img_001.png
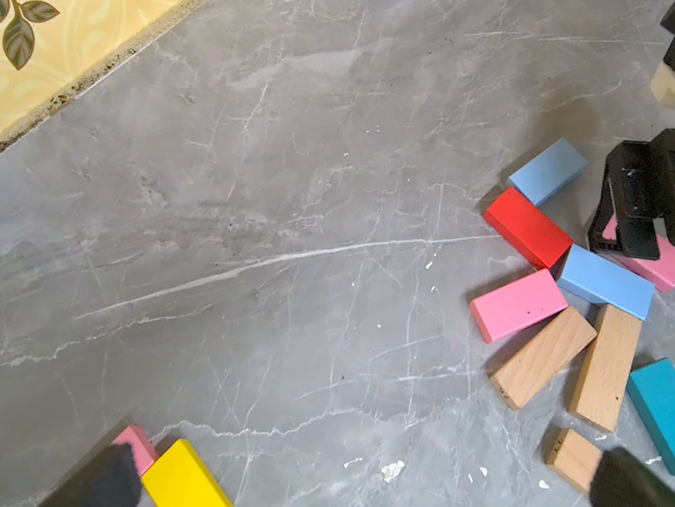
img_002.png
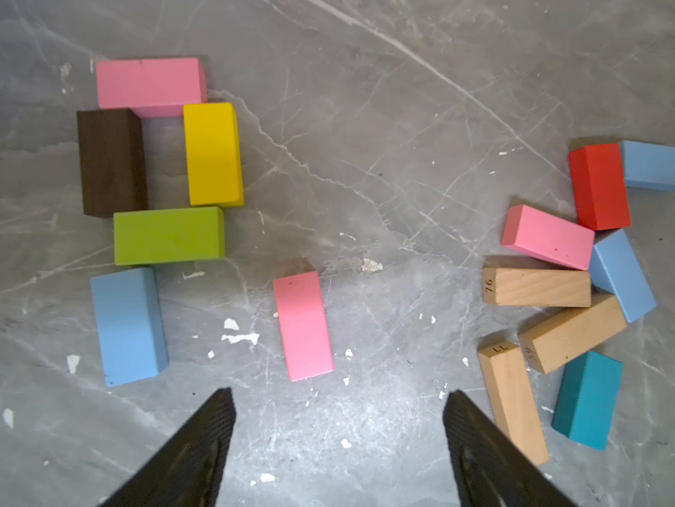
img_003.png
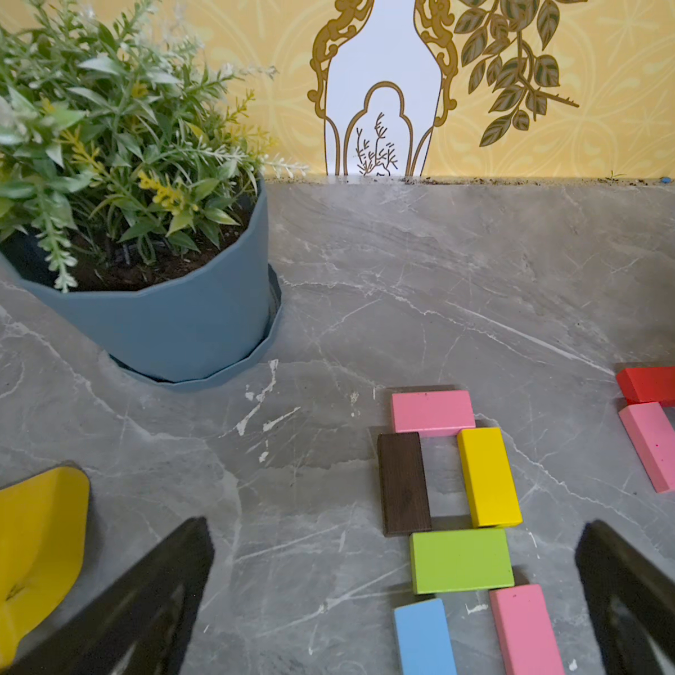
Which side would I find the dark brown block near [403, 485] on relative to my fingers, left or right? right
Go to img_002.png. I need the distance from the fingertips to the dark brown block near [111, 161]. roughly 0.181 m
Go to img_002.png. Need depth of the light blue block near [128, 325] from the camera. roughly 0.165 m
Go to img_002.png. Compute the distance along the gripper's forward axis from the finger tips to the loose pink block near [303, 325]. roughly 0.074 m
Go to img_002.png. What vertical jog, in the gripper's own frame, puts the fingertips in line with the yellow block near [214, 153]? up: 0.056 m
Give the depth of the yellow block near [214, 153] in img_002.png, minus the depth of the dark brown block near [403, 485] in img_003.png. -0.071 m
